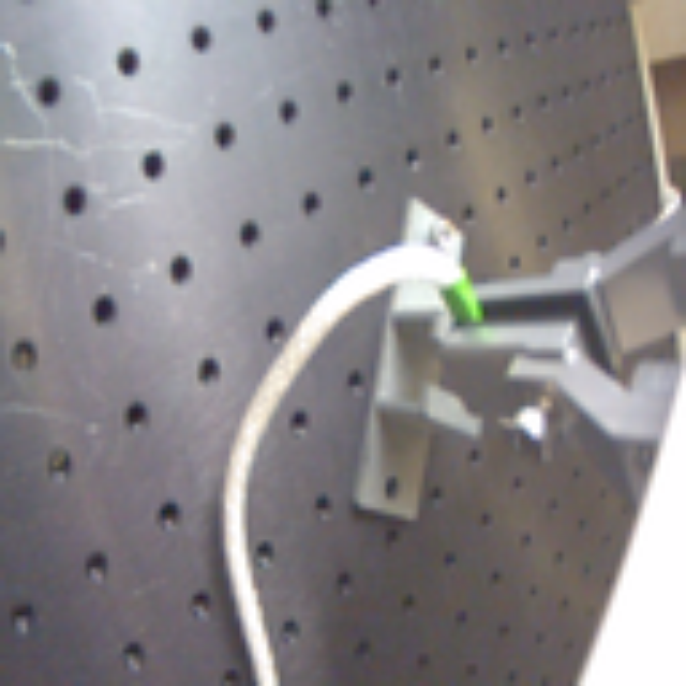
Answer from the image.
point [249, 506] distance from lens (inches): 7.0
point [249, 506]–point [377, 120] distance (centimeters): 11.5
